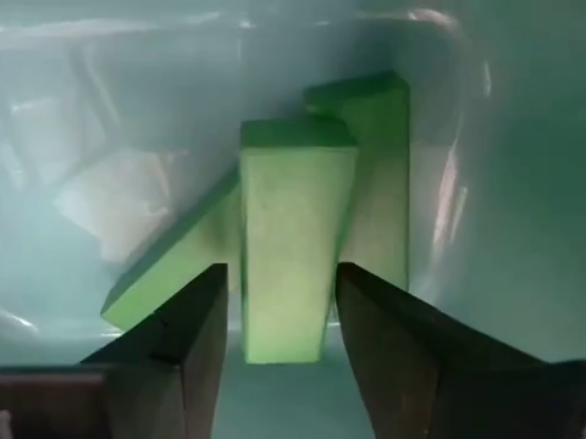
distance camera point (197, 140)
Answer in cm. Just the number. 11.9
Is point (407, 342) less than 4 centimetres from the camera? no
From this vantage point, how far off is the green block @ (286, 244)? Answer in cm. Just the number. 9.9
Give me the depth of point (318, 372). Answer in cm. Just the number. 15.1
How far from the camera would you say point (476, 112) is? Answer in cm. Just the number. 11.6
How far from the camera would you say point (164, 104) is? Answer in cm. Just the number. 11.2
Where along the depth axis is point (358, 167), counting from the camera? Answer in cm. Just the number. 10.9
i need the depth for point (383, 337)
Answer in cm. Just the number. 8.1
